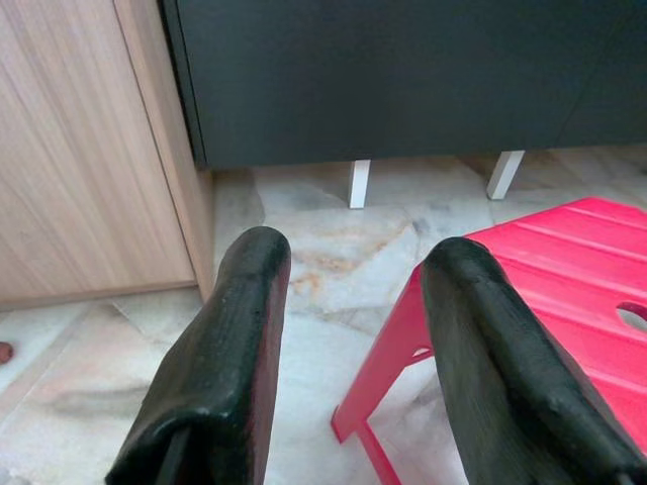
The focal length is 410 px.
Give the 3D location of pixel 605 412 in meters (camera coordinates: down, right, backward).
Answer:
(0.024, 0.041, -0.058)

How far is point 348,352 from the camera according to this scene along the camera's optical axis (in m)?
0.781

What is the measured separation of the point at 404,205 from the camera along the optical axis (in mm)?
1086

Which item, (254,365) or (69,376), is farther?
(69,376)

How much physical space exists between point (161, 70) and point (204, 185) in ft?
1.094

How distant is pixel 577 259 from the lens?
14.29 inches

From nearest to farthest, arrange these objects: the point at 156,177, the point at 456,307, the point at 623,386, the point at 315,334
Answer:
the point at 456,307
the point at 623,386
the point at 156,177
the point at 315,334

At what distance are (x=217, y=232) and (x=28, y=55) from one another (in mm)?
571

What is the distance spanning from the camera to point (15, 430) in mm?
655

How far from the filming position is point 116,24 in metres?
0.436

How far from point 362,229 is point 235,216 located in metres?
0.318

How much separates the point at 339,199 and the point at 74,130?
2.221 ft

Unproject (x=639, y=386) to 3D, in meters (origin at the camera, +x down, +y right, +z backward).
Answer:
(0.098, 0.216, -0.277)

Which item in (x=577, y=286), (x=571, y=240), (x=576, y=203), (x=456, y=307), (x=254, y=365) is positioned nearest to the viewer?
(x=254, y=365)

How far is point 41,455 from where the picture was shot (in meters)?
0.632

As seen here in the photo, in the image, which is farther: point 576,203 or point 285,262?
point 576,203

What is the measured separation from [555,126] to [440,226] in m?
0.336

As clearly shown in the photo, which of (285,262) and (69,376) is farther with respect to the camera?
(69,376)

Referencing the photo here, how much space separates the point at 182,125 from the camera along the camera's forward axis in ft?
2.227

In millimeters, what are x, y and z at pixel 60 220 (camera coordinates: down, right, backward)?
(-34, -394, -608)

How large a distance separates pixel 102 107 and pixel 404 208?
0.758 meters

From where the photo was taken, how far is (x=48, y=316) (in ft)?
2.608

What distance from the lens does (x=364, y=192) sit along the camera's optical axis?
1.031 m
